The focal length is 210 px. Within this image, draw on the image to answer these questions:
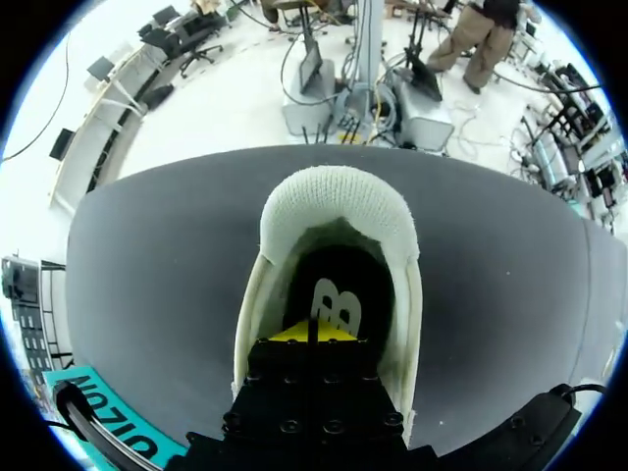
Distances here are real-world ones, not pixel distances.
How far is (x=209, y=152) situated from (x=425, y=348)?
150.0 centimetres

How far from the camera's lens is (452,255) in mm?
149

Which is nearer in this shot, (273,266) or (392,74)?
(273,266)

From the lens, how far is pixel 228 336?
157 mm

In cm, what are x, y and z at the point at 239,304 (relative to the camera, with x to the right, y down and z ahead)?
(-6.3, 5.4, 16.2)

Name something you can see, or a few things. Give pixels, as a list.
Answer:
- black insole [338,295]

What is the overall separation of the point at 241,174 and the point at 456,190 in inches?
8.29

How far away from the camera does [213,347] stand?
15.6 cm

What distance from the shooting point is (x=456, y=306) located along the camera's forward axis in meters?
0.140

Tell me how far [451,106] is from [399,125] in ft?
2.428

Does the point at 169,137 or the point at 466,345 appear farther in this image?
the point at 169,137

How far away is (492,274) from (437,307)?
0.070 m

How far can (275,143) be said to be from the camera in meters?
1.114

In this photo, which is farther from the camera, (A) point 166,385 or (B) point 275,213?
(A) point 166,385

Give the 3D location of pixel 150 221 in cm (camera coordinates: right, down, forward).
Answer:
(-20.2, -2.4, 19.6)

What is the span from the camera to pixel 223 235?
17.7cm

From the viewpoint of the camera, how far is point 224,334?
15.8 cm

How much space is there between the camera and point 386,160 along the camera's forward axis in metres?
0.174
